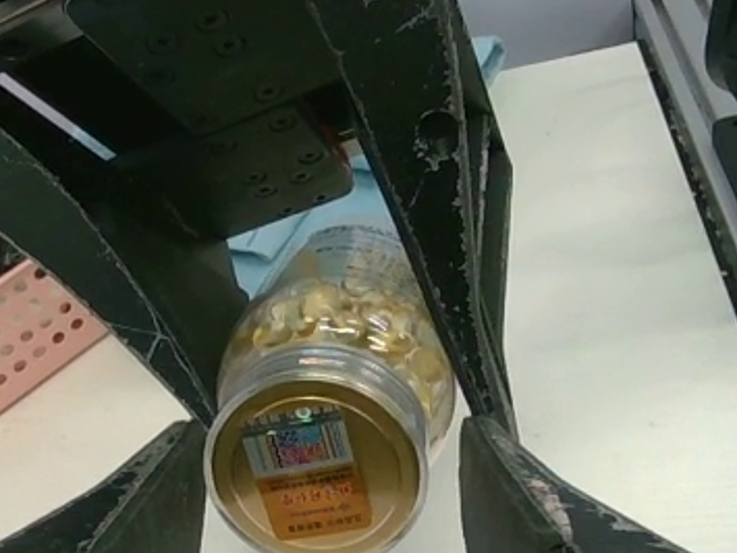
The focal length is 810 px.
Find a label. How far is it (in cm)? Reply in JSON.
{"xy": [299, 454], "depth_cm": 13.9}
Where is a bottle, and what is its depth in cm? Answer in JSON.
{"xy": [337, 381], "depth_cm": 13.6}
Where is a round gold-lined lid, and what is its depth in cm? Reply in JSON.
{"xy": [285, 516], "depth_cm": 14.5}
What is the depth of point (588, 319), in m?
0.441
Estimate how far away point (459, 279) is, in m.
0.159
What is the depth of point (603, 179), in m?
0.519
